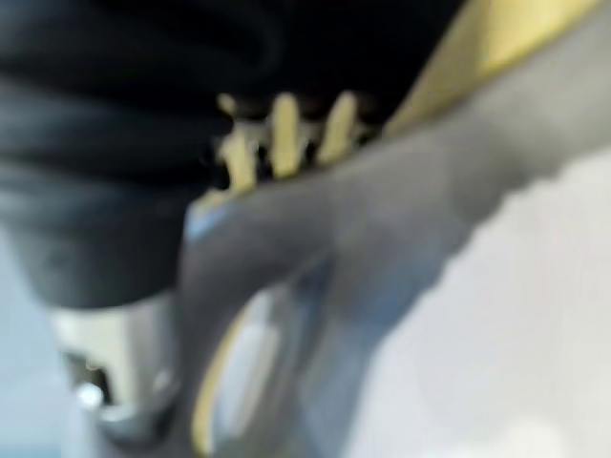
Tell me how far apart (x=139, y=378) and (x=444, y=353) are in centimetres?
9.0

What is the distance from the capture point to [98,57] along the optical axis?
0.140ft

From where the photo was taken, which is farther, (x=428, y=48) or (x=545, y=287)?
(x=545, y=287)

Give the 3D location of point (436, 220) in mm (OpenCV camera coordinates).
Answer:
(51, -8, 106)

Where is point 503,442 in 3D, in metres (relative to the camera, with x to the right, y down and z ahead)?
(0.062, 0.058, 0.088)

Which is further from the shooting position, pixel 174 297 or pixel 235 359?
pixel 235 359

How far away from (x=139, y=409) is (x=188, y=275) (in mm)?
40

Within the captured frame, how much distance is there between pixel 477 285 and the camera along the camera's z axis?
0.103 m

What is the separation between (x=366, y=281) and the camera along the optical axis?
0.346 feet

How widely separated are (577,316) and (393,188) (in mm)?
68

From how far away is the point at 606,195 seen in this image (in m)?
0.094

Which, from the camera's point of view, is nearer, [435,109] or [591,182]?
[591,182]

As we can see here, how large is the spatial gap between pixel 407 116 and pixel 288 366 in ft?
0.351

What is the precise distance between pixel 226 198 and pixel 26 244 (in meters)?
0.061

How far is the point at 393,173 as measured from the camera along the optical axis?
11.0cm

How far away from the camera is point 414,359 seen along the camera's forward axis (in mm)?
100

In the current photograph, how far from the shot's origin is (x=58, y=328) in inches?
2.42

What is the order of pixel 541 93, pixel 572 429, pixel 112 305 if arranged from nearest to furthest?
pixel 112 305 → pixel 572 429 → pixel 541 93

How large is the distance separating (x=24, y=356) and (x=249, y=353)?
0.110 m

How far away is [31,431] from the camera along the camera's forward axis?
119mm

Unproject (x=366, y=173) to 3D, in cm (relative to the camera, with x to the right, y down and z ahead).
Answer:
(2.7, -2.5, 10.8)

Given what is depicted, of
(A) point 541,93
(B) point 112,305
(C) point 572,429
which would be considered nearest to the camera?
(B) point 112,305

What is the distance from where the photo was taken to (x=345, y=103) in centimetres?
8.1
